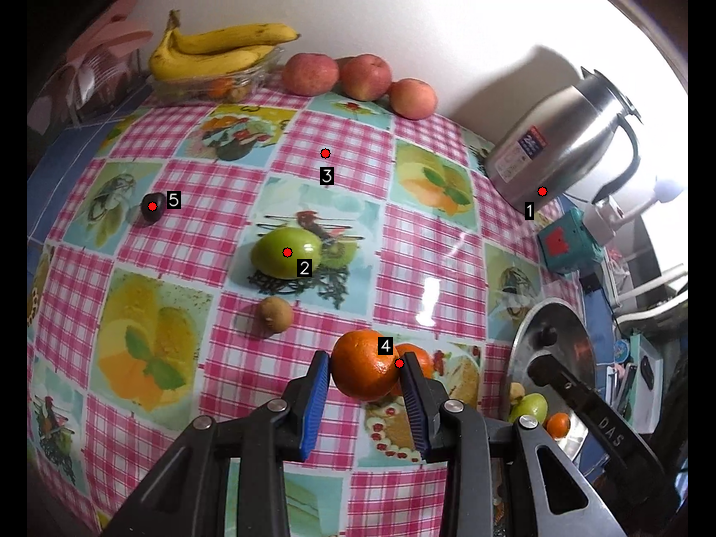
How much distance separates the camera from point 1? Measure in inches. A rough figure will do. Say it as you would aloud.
Eleven inches

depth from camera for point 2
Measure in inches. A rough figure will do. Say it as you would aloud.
Seven inches

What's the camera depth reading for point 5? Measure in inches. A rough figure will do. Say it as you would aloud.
Six inches

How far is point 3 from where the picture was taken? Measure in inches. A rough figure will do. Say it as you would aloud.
Nine inches

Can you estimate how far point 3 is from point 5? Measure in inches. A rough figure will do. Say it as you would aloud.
Seven inches

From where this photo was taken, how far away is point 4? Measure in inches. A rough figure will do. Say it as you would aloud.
Five inches

